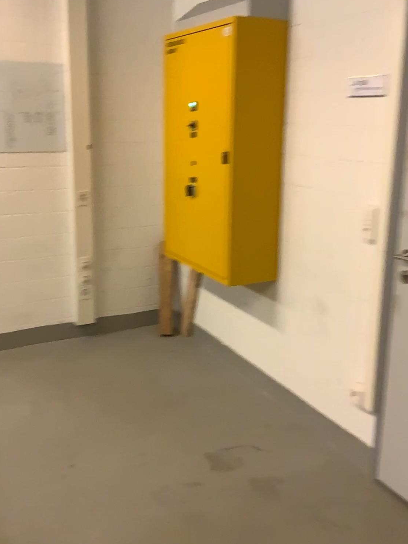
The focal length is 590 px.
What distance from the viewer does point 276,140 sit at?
9.60ft

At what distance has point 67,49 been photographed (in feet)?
11.6

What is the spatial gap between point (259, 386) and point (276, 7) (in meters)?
2.01

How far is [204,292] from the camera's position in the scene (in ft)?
12.8

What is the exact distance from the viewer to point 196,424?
9.90ft

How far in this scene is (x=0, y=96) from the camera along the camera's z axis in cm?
348

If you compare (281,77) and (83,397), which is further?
(83,397)

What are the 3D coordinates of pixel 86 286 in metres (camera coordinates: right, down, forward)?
(-0.80, 0.10, 4.00)

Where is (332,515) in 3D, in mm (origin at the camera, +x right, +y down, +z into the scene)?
(500, 953, 2373)

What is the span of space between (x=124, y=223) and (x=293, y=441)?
193 cm

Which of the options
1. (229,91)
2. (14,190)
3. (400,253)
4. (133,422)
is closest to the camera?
(400,253)

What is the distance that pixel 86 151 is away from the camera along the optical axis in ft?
12.4

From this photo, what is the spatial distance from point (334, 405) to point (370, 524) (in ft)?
2.05

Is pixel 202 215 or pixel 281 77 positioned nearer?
pixel 281 77

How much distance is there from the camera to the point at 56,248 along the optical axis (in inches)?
153

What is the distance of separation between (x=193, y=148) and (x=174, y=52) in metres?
0.61

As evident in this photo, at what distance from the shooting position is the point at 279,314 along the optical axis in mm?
3185

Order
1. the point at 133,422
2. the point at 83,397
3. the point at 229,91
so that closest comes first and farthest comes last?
the point at 229,91 → the point at 133,422 → the point at 83,397

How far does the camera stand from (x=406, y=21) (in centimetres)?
217

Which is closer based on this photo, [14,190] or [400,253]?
[400,253]

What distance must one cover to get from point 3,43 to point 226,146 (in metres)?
1.61

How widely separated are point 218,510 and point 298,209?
1.42m

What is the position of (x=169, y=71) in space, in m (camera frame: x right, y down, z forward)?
(-0.20, -1.17, 3.36)
